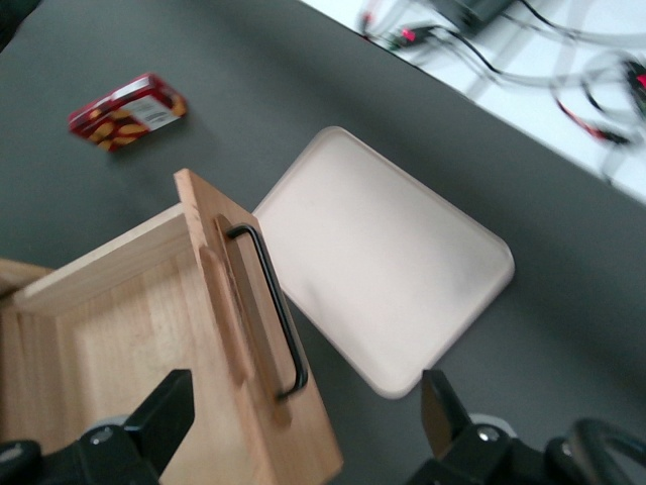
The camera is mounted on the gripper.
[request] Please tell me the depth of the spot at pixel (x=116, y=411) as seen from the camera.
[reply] 409 mm
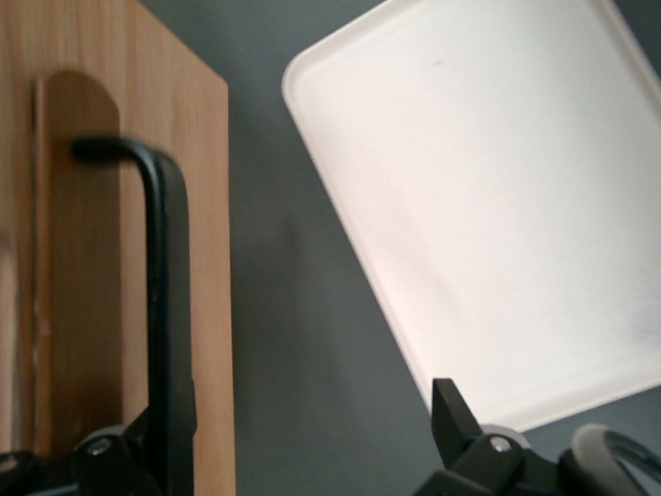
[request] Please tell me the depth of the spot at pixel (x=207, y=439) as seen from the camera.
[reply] 174 mm
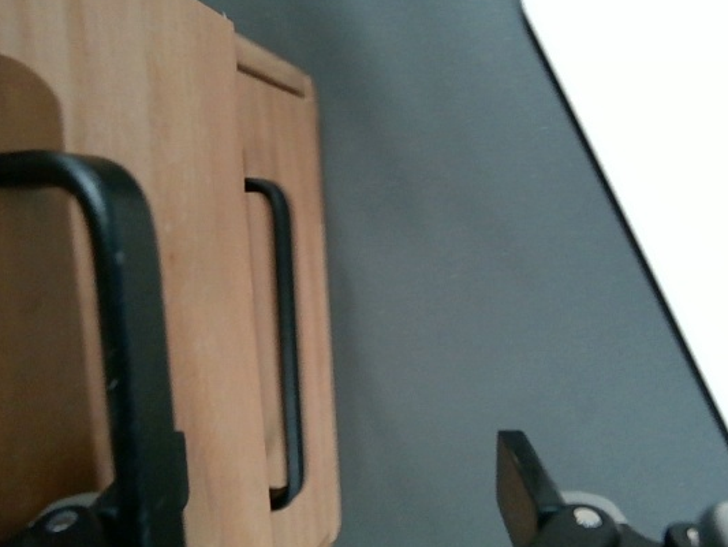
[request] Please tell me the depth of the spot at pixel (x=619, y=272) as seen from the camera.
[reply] 322 mm
